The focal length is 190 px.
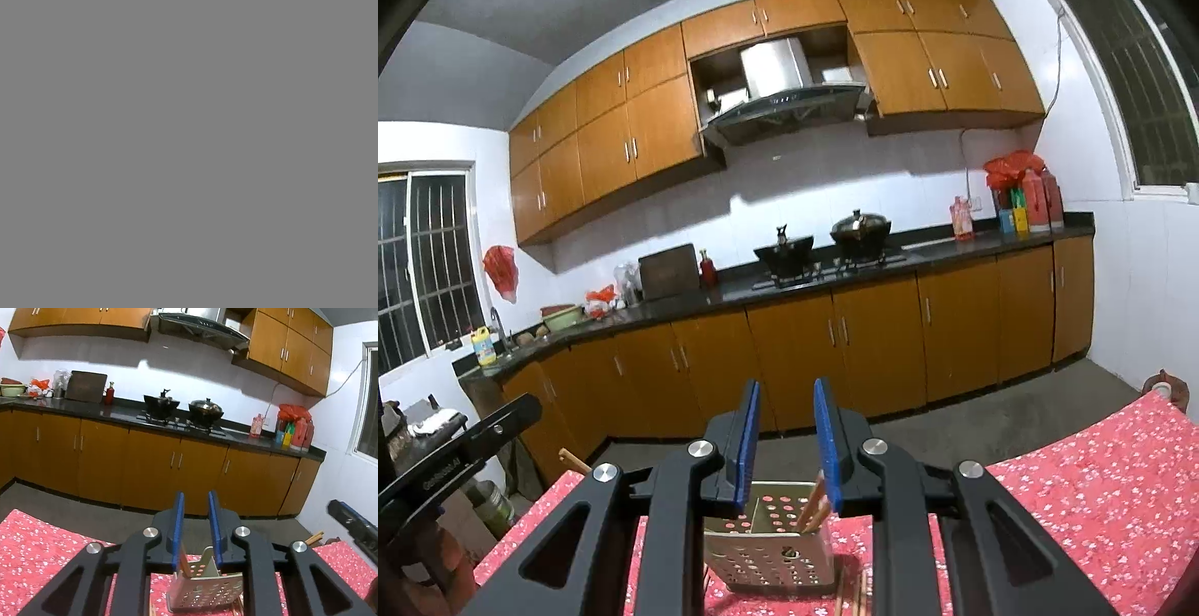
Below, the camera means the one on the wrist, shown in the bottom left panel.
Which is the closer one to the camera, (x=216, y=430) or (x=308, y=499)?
(x=216, y=430)

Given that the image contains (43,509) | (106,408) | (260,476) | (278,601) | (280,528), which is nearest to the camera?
(278,601)

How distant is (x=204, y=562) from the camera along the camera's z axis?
0.298 metres

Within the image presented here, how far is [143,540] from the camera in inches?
2.99

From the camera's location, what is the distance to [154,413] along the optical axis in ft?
4.873

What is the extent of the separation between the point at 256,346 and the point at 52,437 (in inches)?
74.20

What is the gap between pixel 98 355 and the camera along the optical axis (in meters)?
1.497

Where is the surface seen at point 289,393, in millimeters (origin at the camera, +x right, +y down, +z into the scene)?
(1248, -835, 1960)

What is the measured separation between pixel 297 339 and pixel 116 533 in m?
2.420

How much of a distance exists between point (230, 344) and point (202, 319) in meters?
0.445

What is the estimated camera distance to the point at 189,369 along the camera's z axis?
170.7 cm

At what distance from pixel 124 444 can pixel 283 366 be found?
5.241ft

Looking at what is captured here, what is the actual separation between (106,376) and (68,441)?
79.2 cm

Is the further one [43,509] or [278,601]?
[43,509]

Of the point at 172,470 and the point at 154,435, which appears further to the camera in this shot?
the point at 172,470

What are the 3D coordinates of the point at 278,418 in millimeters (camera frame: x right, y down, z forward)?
(1051, -497, 1973)

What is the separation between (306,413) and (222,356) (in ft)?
3.821

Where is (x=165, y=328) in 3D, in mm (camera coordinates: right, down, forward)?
(-223, -1198, 1378)

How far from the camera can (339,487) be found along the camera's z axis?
141.0 centimetres

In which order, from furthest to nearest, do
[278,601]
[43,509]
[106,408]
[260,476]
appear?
[260,476], [106,408], [43,509], [278,601]

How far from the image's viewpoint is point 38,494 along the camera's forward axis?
1255mm

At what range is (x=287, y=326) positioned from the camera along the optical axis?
1.317m

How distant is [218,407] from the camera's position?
5.085ft
